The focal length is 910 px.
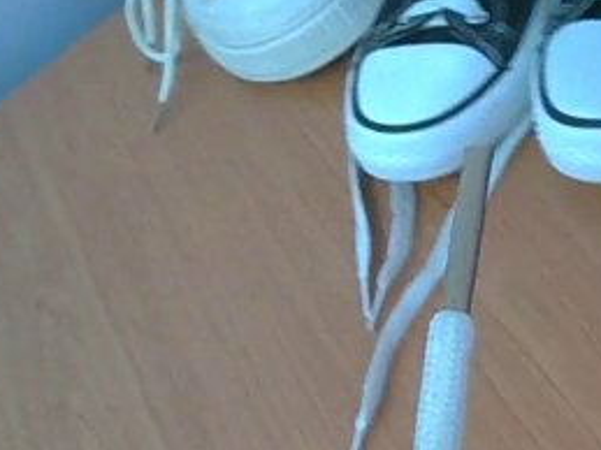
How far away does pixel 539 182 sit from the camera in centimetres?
37.9

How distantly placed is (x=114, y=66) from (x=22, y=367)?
0.206 metres

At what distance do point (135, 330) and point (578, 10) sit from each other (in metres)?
0.252

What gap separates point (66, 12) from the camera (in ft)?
2.185

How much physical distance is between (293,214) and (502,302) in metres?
0.125

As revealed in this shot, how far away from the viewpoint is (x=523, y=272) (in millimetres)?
358

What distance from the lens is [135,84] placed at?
57.0cm

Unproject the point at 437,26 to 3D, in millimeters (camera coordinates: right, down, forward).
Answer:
(60, -86, 401)

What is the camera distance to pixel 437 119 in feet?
1.238

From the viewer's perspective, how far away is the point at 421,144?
37.9 centimetres

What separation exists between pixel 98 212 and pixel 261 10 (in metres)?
0.145

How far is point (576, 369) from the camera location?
0.323 meters

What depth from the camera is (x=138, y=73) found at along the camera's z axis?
0.575m

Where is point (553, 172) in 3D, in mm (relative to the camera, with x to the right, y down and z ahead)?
(107, -22, 378)

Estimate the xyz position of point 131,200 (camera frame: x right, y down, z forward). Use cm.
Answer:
(-9.0, -1.2, 51.0)

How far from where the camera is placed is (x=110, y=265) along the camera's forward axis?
0.490 metres

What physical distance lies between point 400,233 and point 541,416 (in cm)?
10.8
